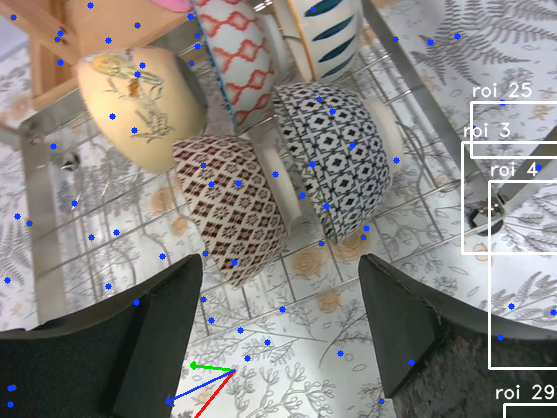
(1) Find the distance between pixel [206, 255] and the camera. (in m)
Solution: 0.340 m.
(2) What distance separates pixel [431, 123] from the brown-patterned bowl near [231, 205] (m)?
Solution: 0.208 m.
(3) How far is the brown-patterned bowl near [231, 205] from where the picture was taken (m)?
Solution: 0.197 m.
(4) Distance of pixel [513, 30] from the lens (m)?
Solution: 0.300 m.
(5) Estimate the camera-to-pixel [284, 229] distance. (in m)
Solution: 0.225 m.
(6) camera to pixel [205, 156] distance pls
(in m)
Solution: 0.203 m.
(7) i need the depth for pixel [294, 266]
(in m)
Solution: 0.310 m.
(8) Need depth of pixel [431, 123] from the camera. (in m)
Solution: 0.302 m.
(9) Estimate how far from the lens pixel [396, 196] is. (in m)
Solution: 0.297 m.
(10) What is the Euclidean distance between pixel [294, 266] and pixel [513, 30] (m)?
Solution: 0.287 m.
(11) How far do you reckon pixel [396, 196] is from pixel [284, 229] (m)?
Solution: 0.125 m.
